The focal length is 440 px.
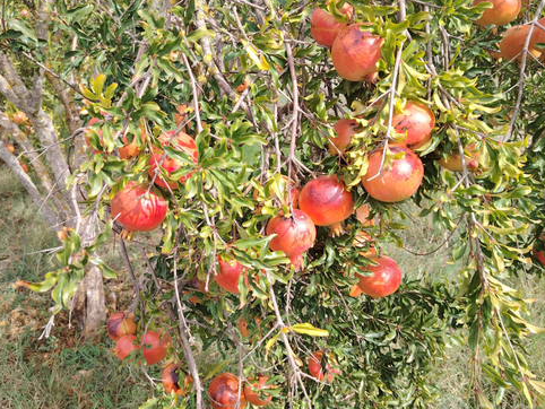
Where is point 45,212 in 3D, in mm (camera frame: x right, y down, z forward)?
(-1658, 61, 3131)

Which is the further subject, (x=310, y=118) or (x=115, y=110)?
(x=310, y=118)

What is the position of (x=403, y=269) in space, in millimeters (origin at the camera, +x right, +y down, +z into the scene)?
(1075, 534, 3665)

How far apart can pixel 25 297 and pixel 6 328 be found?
472 millimetres

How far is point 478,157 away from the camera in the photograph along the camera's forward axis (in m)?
0.83

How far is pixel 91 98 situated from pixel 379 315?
1.17 metres

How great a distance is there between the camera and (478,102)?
839mm

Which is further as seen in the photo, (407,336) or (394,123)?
(407,336)

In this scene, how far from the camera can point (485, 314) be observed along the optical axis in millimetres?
805

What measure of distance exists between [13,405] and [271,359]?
2358mm

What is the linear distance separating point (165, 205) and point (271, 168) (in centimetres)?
26

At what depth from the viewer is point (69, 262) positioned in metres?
0.62

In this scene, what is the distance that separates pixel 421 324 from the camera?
144cm

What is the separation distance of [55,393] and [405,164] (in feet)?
9.53

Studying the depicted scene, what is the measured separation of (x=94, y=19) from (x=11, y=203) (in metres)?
4.06

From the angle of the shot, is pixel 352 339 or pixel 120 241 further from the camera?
pixel 352 339

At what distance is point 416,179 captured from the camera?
0.82 meters

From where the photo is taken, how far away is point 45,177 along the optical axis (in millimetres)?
2872

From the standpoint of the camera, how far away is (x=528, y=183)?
1.21 meters

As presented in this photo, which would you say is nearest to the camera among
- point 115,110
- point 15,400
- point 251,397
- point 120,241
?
point 115,110

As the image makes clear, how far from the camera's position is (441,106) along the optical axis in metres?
0.75

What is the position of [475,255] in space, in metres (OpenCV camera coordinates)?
(0.37, 0.09, 0.81)

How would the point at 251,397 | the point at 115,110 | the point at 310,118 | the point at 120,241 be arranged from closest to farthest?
the point at 115,110, the point at 310,118, the point at 120,241, the point at 251,397
